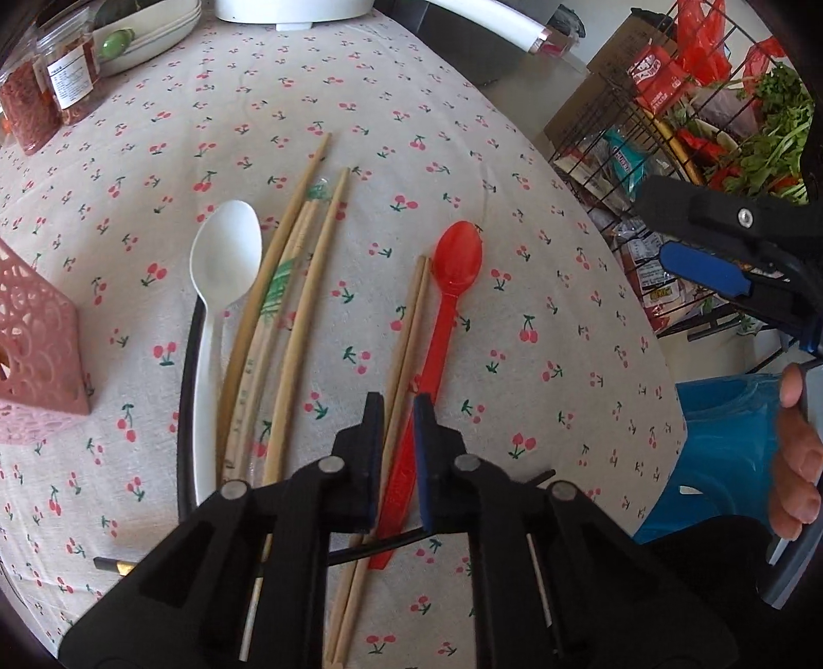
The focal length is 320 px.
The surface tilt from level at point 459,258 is 15 degrees.
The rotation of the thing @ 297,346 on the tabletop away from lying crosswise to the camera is 82 degrees.
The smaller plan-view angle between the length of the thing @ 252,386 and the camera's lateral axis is 81 degrees.
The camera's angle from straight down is 24 degrees.
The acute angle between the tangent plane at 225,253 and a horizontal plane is 28 degrees.
